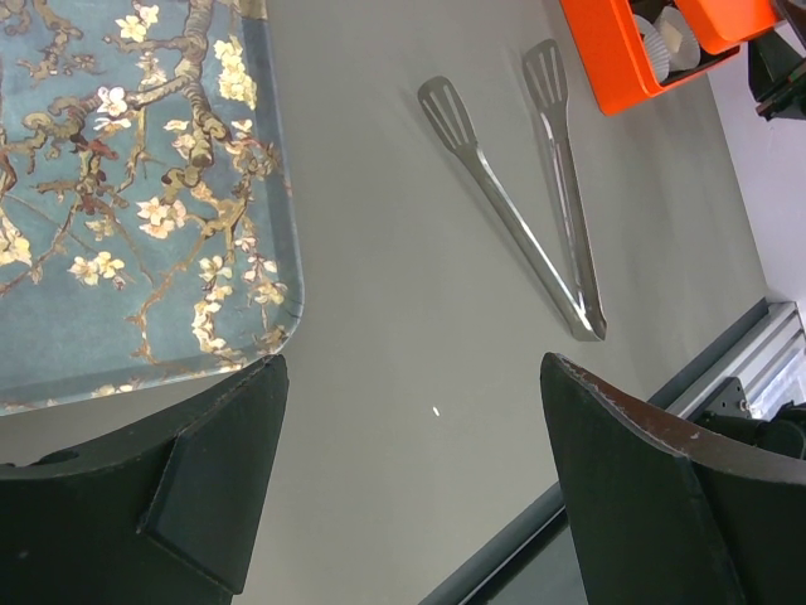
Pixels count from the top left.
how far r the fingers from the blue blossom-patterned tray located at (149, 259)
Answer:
201 mm
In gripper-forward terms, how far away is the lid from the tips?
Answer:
347 mm
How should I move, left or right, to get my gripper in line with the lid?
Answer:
right
